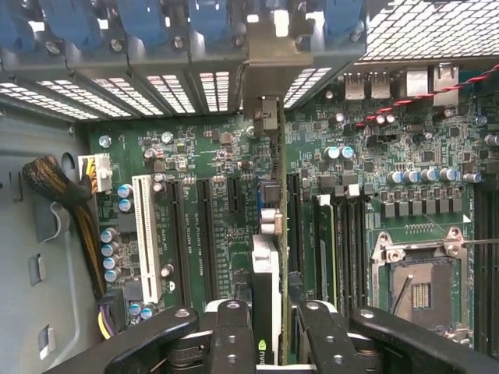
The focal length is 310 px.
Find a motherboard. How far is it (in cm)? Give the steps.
Location: (382, 188)
Endpoints: (98, 218), (475, 218)
Size in pixels = 475 − 98 = 377 px
Actual size ≈ 27.7 cm
Distance = focal length × actual size / size in pixels = 310 × 27.7 / 377 = 22.8 cm
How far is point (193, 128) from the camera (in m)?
0.212
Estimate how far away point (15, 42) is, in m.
0.093
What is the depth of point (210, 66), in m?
0.110
